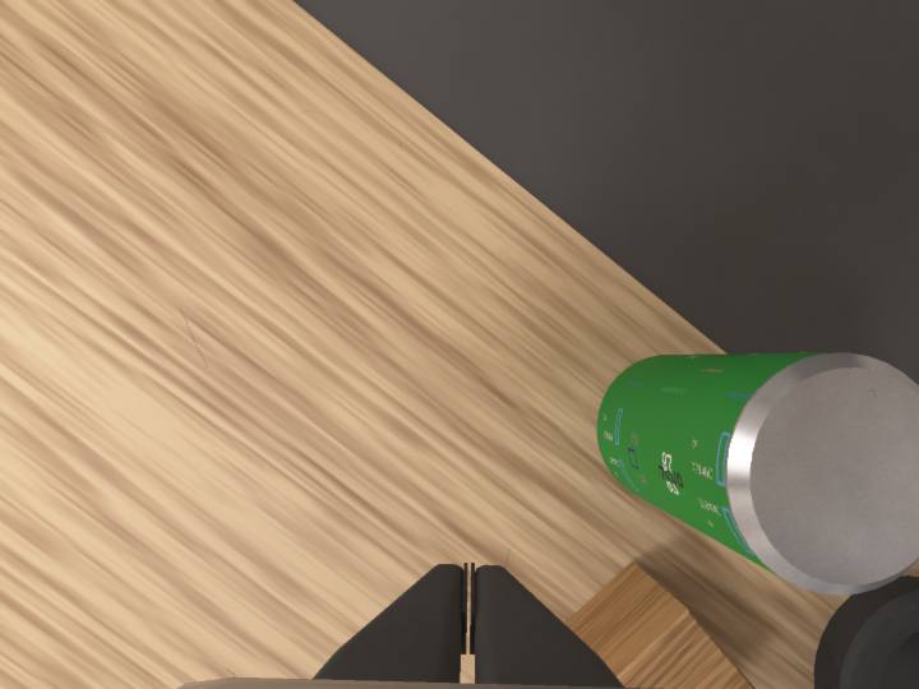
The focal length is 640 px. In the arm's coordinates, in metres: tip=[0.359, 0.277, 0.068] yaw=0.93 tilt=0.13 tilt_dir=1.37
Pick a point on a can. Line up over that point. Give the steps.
Can: pixel (776, 458)
Where the gripper would land: (435, 478)
Offset right in the image ~ 0.082 m
Offset up in the image ~ 0.027 m
Image right, in the arm's axes = (cos(yaw), sin(yaw)) = (cos(0.93), sin(0.93)) = (0.598, 0.802)
Image up, in the arm's axes = (-sin(yaw), cos(yaw)) = (-0.802, 0.598)
Move = offset right * image right + offset up * image up = 0.082 * (0.598, 0.802) + 0.027 * (-0.802, 0.598) = (0.027, 0.082) m
Target = tip + move = (0.359, 0.277) + (0.027, 0.082) = (0.386, 0.359) m
Distance to move = sqrt(0.027**2 + 0.082**2) = 0.086 m
Lined up before moving (within 0.02 m)? 0.086 >= 0.02, so no
